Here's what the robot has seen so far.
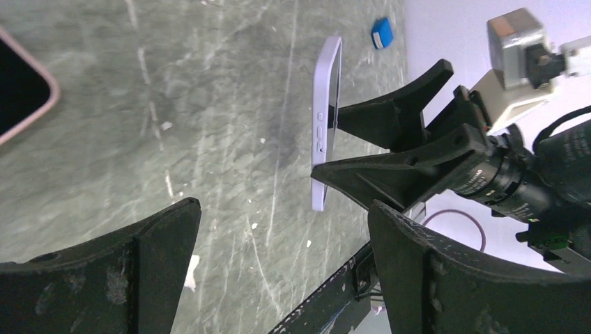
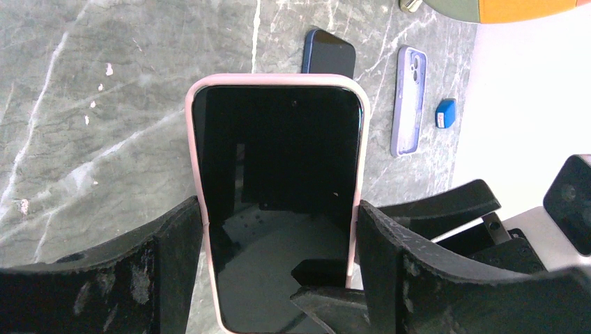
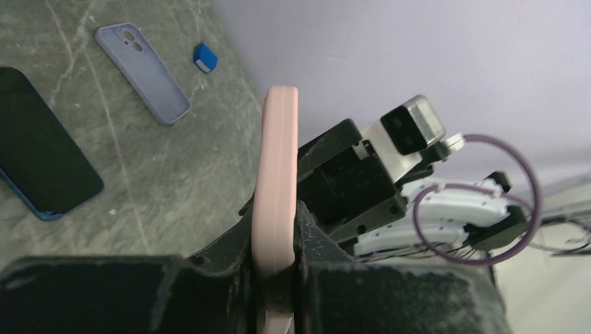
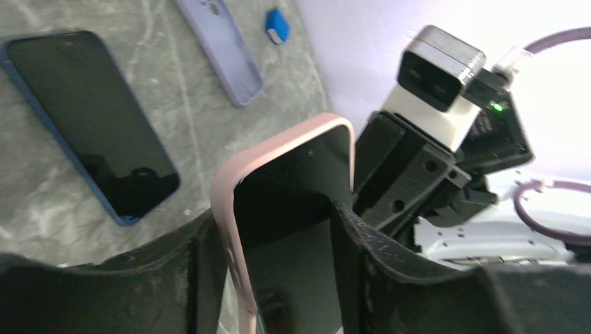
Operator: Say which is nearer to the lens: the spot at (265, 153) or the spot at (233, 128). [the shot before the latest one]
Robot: Of the spot at (265, 153) and the spot at (233, 128), the camera is closer to the spot at (265, 153).
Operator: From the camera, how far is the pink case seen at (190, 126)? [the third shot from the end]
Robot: Looking through the camera, the pink case seen at (190, 126) is about 12.1 cm away.
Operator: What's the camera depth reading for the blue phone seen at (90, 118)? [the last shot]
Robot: From the lens, the blue phone seen at (90, 118) is about 22.4 cm away.
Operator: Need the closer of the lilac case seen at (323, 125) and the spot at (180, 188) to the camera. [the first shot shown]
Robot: Looking at the lilac case seen at (323, 125) and the spot at (180, 188), what sits nearer the lens is the lilac case seen at (323, 125).
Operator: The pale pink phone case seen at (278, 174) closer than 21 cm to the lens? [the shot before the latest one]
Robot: yes
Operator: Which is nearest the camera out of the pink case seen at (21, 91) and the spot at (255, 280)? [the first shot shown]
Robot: In the comparison between the pink case seen at (21, 91) and the spot at (255, 280), the closer to the camera is the pink case seen at (21, 91).
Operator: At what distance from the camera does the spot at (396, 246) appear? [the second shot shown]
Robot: Measured from the camera, the spot at (396, 246) is 8.8 cm away.
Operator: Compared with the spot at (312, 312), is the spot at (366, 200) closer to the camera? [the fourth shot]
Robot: no
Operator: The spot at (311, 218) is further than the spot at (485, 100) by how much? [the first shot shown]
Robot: Along the depth axis, the spot at (311, 218) lies beyond the spot at (485, 100) by 19.1 cm.
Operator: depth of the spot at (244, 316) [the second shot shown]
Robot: Along the camera's viewing axis, the spot at (244, 316) is 16.4 cm out.
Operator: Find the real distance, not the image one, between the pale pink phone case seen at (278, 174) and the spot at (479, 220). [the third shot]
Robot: The segment joining the pale pink phone case seen at (278, 174) and the spot at (479, 220) has a length of 46.1 cm.
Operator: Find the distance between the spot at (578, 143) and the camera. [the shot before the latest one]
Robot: Looking through the camera, the spot at (578, 143) is about 68.8 cm away.
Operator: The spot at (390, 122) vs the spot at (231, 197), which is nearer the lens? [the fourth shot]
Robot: Comparing the spot at (390, 122) with the spot at (231, 197), the nearer to the camera is the spot at (231, 197).
